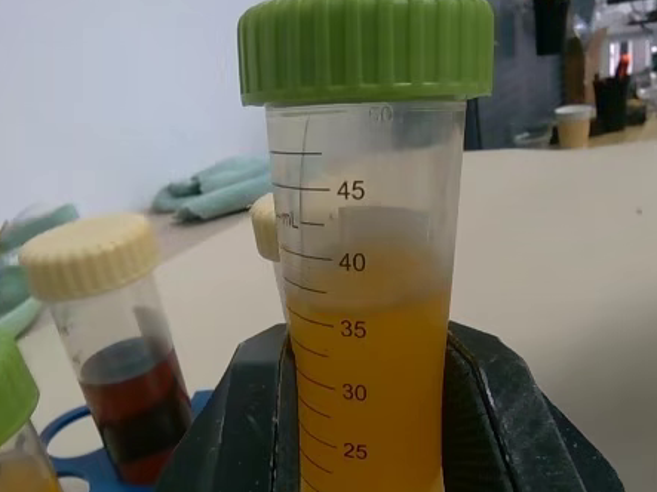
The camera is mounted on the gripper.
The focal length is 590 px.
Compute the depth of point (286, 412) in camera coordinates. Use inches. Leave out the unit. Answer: 3.0
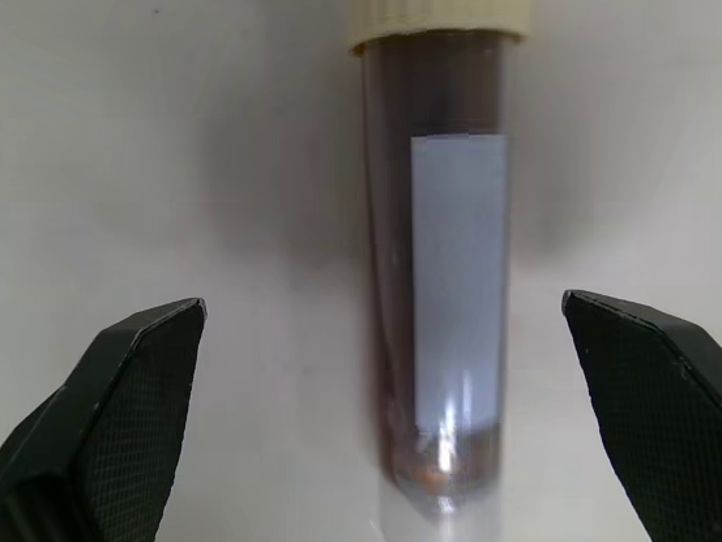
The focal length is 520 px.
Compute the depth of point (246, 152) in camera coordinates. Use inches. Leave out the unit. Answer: 4.5
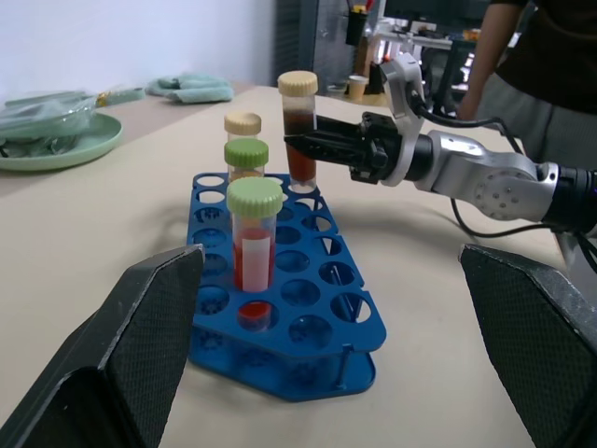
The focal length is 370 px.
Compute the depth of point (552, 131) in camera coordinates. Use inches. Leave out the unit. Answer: 35.7
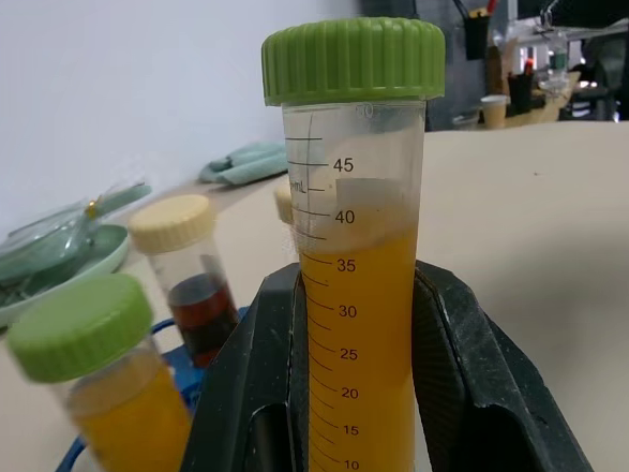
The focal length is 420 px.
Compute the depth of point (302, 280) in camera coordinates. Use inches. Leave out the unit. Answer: 3.5
